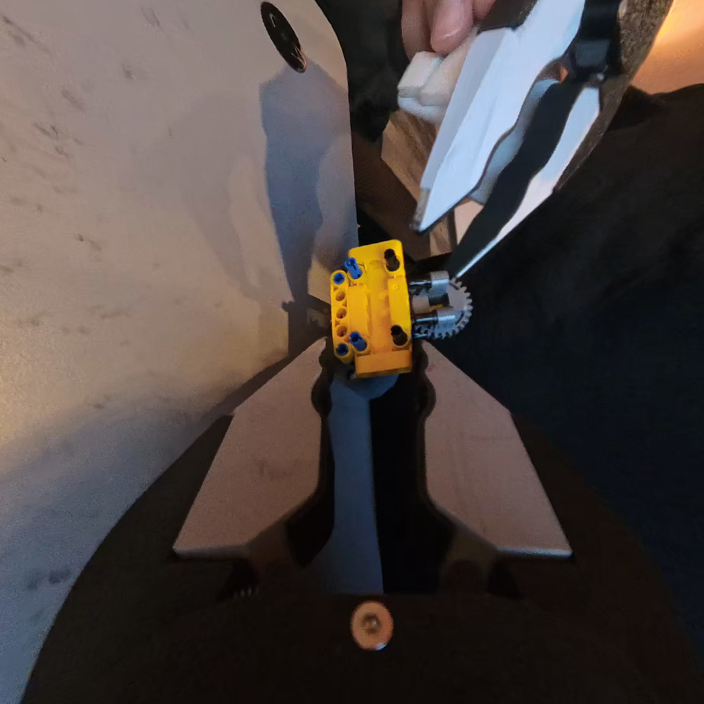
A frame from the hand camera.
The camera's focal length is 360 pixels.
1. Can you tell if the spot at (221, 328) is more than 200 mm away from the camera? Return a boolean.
False
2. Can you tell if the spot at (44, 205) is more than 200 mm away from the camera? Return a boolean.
False
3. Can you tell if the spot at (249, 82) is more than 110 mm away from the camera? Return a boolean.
True
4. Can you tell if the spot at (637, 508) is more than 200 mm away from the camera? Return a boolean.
False
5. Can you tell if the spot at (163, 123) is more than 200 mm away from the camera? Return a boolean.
False
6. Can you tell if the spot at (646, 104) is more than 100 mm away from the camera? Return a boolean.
True
